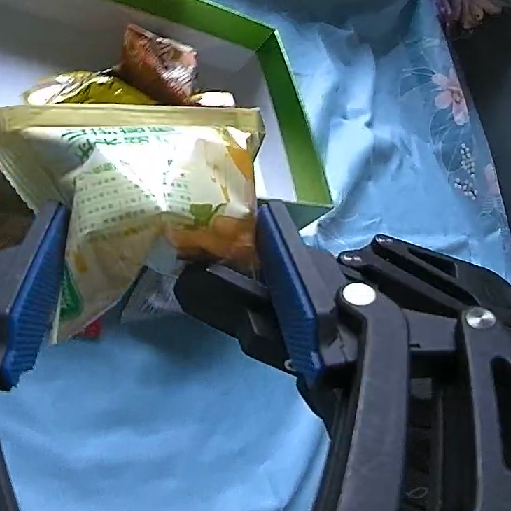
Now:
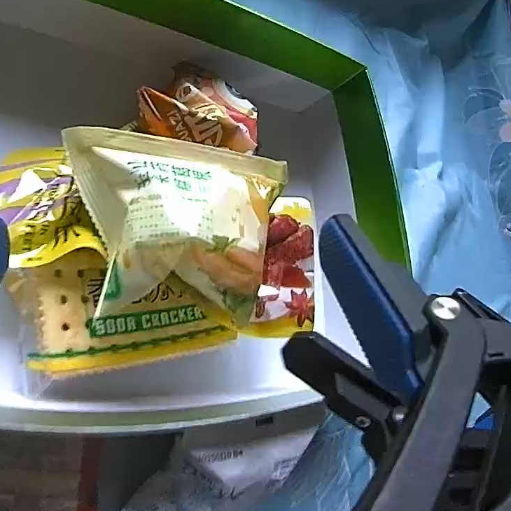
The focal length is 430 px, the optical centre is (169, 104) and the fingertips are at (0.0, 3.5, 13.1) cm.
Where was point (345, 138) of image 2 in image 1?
[268, 86]
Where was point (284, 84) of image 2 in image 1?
[220, 47]
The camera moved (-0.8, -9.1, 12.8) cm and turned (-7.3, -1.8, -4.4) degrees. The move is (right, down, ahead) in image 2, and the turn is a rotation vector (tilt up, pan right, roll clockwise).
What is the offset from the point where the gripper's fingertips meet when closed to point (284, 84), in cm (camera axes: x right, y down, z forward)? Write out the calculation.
Same point in image 1: (220, 47)
Lens distortion: small
With the camera's turn undone = (220, 47) rotated by (7.3, 1.8, 4.4) degrees = (242, -6)
Shift in y = -6 − 84 = -90 px
Pixels from centre = -6 − 104 = -110 px
Depth = (focal length × move down − pixels from centre × move ahead) / shift = (430 × (-9.1) − (-110) × 12.8) / (-90) = (-3913 − (-1408)) / (-90) = -2505 / (-90) = 27.8 cm
Right of the camera ≈ 7.6 cm
Down from the camera ≈ -1.3 cm
From the fingertips = (right, down, depth) − fingertips = (7.6, -1.3, 27.8) − (0.0, 3.5, 13.1) = (7.6, -4.8, 14.7) cm
Between the fingers? no
